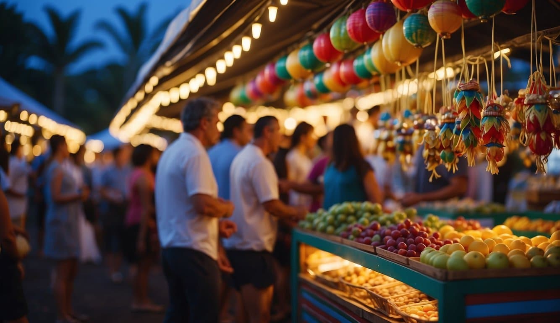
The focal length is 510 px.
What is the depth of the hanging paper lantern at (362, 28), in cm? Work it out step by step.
Edge pixels: (352, 13), (370, 43)
True size ≈ 25.1 cm
Size in pixels = √((370 − 352)² + (43 − 13)²) = 35 px
Distance = focal length × true size / size in pixels = 510 × 25.1 / 35 = 365.7 cm
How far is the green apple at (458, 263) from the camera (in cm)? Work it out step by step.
Edge pixels: (446, 266), (468, 266)
True size ≈ 10.9 cm
Size in pixels = 468 − 446 = 22 px
Distance = focal length × true size / size in pixels = 510 × 10.9 / 22 = 252.7 cm
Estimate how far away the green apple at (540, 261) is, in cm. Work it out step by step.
Edge pixels: (530, 262), (547, 262)
True size ≈ 8.9 cm
Size in pixels = 547 − 530 = 17 px
Distance = focal length × true size / size in pixels = 510 × 8.9 / 17 = 267.0 cm
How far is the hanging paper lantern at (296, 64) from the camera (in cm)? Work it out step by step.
Edge pixels: (291, 52), (305, 78)
True size ≈ 28.5 cm
Size in pixels = √((305 − 291)² + (78 − 52)²) = 30 px
Distance = focal length × true size / size in pixels = 510 × 28.5 / 30 = 484.5 cm
